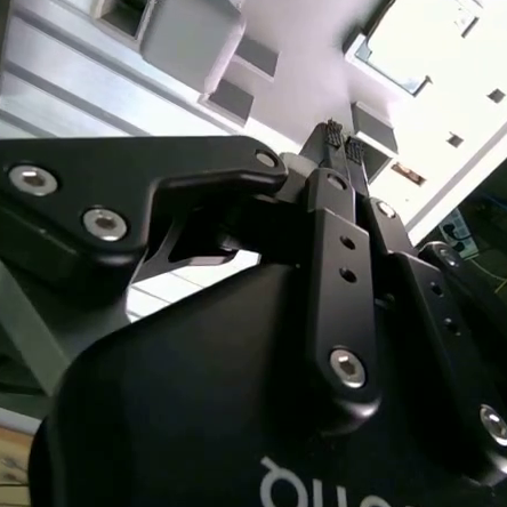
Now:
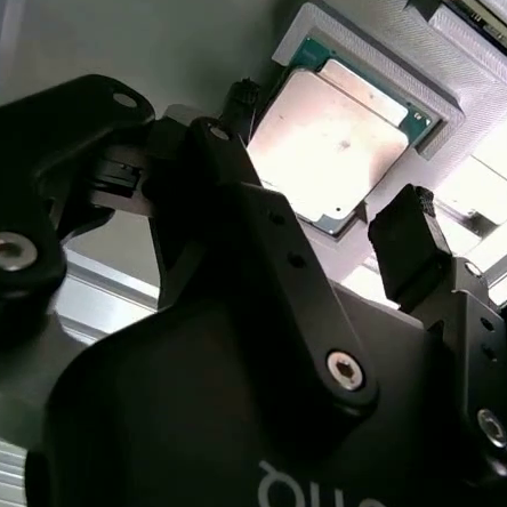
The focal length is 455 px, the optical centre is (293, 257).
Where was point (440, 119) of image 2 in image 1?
[475, 16]
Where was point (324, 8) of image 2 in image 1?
out of view
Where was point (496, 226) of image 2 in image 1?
[505, 95]
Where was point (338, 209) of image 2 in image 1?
[418, 75]
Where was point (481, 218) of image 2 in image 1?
[496, 90]
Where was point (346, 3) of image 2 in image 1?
out of view
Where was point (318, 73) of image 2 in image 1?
out of view
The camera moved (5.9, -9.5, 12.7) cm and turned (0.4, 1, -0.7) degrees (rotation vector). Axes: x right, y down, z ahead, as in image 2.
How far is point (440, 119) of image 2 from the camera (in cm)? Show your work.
In image 1: (475, 16)
Lens distortion: small
Without the rotation = (475, 16) rotated by (-0.4, -1, 0.7) degrees = (468, 24)
Shift in y = 24 - 119 = -95 px
Pixels from centre = 24 - 257 = -233 px
Depth = (focal length * move down - pixels from centre * move ahead) / shift = (455 * (-9.5) - (-233) * 12.7) / (-95) = (-4322.5 - (-2959.1)) / (-95) = -1363.4 / (-95) = 14.4 cm
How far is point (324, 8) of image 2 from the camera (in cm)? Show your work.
In image 1: out of view, so can't triangulate
Estimated depth ~ 12.0 cm
